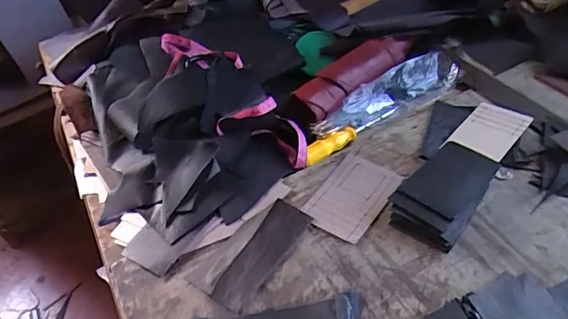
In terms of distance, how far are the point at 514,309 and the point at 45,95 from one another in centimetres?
151.9

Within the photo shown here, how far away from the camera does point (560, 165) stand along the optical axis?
0.613m

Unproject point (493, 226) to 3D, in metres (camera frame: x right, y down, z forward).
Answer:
(0.258, 0.082, 0.560)

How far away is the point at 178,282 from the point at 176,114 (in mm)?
273

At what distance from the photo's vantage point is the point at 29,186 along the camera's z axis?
5.261 feet

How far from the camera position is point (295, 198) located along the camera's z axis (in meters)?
0.628

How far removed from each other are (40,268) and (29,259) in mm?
63

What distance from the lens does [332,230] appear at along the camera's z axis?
0.579 meters

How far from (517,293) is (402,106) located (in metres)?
0.357

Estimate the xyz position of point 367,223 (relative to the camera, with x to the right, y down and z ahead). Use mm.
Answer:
(107, 82, 581)

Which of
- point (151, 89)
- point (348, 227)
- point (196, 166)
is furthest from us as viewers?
point (151, 89)

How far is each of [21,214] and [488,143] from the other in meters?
1.563

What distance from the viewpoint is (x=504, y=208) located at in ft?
1.903

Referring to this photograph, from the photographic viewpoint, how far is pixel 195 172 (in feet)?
2.114

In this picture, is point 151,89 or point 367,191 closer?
point 367,191

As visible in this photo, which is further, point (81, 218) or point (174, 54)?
point (81, 218)

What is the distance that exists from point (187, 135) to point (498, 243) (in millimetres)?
452

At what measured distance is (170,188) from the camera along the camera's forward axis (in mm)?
640

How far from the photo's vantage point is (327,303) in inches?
19.60

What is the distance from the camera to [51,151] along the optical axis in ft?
5.134

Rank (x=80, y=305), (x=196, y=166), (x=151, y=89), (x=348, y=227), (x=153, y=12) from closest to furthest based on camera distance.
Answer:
(x=348, y=227) < (x=196, y=166) < (x=151, y=89) < (x=153, y=12) < (x=80, y=305)

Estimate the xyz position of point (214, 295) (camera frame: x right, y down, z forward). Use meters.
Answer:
(-0.080, 0.158, 0.527)

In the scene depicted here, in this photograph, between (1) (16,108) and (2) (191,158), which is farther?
(1) (16,108)
